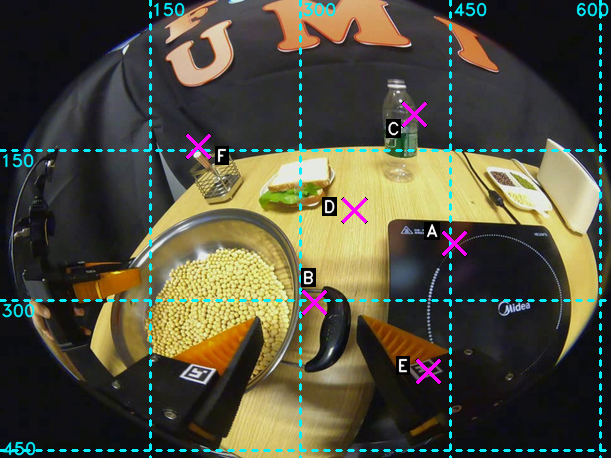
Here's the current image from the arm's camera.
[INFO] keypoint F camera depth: 0.72 metres
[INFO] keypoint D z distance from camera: 0.34 metres
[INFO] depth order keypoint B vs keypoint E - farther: keypoint B
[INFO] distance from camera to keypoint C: 0.27 metres
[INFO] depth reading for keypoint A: 0.19 metres
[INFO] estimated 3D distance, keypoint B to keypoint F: 0.83 metres
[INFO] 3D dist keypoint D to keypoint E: 0.30 metres
